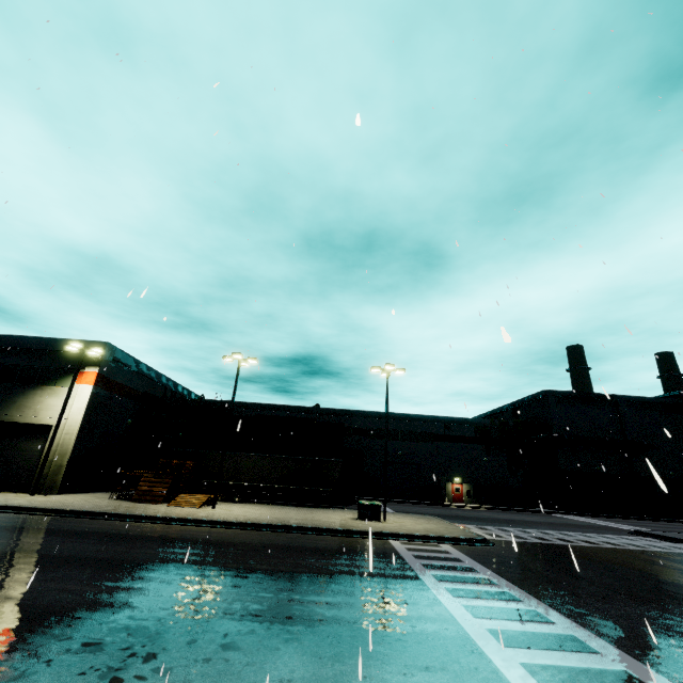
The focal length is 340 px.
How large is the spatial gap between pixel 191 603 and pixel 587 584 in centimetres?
1216

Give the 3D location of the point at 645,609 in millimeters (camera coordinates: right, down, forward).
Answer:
(8092, 7153, 9102)

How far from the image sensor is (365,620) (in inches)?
283

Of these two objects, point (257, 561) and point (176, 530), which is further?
point (176, 530)

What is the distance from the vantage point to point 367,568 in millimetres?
11242

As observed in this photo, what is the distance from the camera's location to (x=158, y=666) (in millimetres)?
5066

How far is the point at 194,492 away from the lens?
96.0 ft

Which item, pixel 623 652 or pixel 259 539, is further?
pixel 259 539

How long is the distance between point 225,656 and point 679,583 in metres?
15.9

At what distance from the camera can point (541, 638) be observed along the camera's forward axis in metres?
6.92

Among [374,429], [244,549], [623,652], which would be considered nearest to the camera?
[623,652]

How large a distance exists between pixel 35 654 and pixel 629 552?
959 inches

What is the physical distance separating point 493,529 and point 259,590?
2009cm

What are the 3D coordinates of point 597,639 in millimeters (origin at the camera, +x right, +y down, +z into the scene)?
(5277, 6158, 7051)

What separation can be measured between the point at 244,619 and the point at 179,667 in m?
1.95

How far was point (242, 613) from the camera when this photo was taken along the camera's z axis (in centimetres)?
712

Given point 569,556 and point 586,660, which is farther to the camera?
point 569,556

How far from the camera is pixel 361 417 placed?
46812 mm

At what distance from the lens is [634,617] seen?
849 centimetres

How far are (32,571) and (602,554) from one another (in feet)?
74.4

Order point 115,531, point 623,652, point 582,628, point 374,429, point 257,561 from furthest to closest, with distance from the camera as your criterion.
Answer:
point 374,429
point 115,531
point 257,561
point 582,628
point 623,652

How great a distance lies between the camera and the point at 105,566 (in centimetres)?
954

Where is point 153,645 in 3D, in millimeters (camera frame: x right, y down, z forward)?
(-3111, 5015, 5641)
